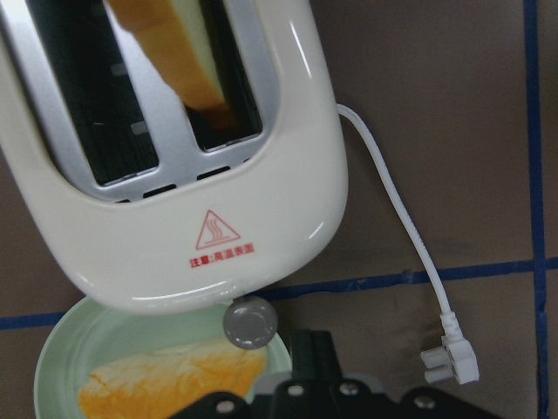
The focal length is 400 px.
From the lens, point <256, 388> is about 311mm away.
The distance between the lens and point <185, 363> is 286mm.
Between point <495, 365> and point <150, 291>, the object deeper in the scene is point <495, 365>.
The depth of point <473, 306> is 324mm.
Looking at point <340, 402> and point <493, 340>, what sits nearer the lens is point <340, 402>.
